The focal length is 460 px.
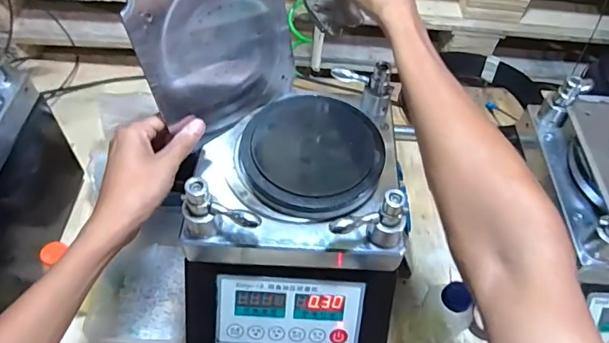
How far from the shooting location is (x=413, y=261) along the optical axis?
0.677m

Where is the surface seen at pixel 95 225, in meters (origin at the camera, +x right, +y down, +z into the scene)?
(-0.175, 0.045, 0.400)

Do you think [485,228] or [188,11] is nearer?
[485,228]

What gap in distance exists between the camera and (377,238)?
1.461 feet

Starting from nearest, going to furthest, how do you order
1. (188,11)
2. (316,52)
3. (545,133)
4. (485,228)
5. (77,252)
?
(485,228)
(77,252)
(188,11)
(545,133)
(316,52)

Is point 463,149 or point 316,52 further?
point 316,52

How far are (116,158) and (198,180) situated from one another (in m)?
0.092

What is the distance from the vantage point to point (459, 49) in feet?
3.218

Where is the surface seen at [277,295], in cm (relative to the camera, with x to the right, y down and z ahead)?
(-2.8, 13.0, 48.8)

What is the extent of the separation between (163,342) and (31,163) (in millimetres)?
313

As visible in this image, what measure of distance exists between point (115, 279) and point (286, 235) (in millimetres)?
330

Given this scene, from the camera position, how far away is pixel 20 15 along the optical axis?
1051 millimetres

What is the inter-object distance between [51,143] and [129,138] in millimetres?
325

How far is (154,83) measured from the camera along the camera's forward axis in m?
0.435

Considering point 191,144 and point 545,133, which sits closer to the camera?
point 191,144

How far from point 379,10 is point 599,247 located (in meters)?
0.317

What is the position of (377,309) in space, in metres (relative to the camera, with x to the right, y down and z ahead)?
(0.078, 0.148, 0.493)

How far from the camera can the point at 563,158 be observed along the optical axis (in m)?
0.521

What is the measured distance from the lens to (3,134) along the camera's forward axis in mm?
531

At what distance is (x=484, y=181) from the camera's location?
0.318 m

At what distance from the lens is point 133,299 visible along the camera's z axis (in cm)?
62.9

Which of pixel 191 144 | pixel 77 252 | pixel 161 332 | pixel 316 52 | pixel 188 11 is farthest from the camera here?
pixel 316 52

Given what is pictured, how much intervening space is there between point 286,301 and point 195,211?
144mm
